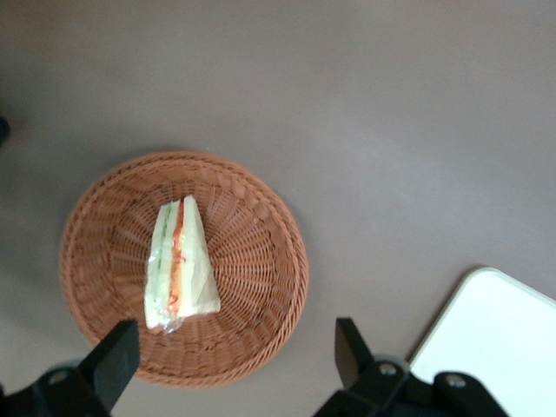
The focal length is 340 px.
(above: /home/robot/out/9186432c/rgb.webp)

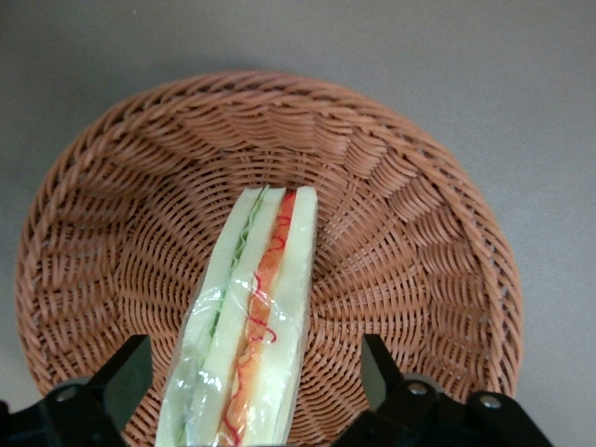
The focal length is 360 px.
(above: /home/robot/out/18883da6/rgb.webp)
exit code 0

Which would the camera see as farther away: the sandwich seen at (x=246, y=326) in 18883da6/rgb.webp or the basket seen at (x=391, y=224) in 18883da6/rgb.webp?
the basket

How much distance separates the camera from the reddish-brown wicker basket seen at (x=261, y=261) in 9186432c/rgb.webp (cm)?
43.7 cm

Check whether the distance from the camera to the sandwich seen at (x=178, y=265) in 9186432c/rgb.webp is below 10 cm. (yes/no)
no

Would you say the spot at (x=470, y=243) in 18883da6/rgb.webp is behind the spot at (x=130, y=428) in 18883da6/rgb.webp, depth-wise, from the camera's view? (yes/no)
no

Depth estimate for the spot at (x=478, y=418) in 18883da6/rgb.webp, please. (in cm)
9.6 cm

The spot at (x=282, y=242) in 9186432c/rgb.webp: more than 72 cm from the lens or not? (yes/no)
no

